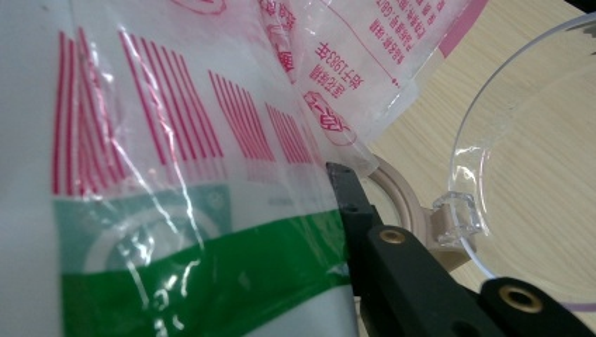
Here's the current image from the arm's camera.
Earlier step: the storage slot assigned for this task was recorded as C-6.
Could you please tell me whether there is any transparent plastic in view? Yes, there is transparent plastic in view.
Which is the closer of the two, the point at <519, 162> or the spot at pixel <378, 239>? the spot at pixel <378, 239>
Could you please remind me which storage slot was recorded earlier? The storage slot recorded earlier was C-6.
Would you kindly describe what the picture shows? A plastic package with pink printing and a green band fills the left side, next to black jointed gripper parts, with a clear curved plastic piece on a light wood-grain surface behind them.
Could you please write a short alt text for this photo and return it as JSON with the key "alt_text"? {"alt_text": "Close-up of a plastic package with pink print and a green band beside a black gripper and a clear plastic object on a light wood-grain surface"}
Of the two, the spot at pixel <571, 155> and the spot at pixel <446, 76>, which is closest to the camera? the spot at pixel <571, 155>
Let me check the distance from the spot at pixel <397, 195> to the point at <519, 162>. 0.198 m
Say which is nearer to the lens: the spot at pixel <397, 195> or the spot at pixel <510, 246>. the spot at pixel <397, 195>
